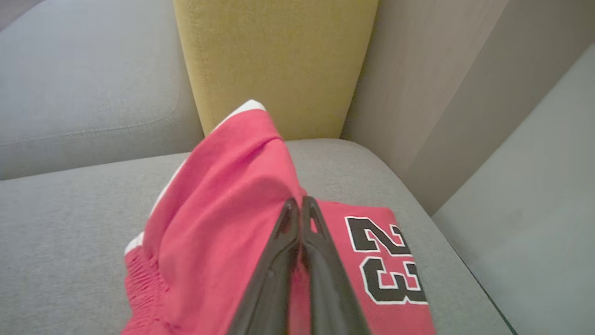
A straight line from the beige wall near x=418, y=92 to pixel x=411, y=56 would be 0.058 meters long.
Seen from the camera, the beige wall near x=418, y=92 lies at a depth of 0.356 meters.
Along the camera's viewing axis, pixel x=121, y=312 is 0.189 meters out.
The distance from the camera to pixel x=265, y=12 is 0.294 meters.
